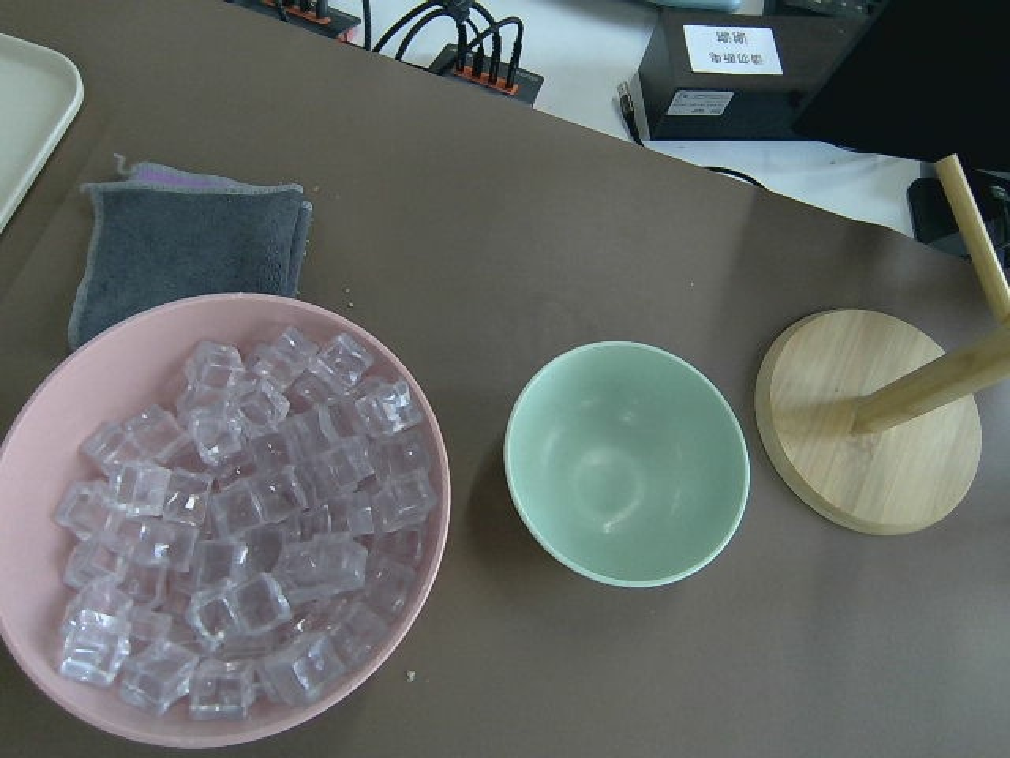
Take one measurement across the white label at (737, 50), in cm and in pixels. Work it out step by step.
Physical size ≈ 8.2 cm
Opposite edges: (687, 48), (779, 52)
Size in pixels = √((779 − 687)² + (52 − 48)²) = 92 px
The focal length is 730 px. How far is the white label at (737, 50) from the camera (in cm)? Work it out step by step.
Distance = focal length × physical size ÷ size in pixels = 730 × 8.2 ÷ 92 = 65.1 cm
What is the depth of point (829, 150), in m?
0.681
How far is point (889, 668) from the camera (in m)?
0.427
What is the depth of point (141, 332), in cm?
34.9
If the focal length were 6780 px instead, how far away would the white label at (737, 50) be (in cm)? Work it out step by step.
Distance = focal length × physical size ÷ size in pixels = 6780 × 8.2 ÷ 92 = 604.3 cm
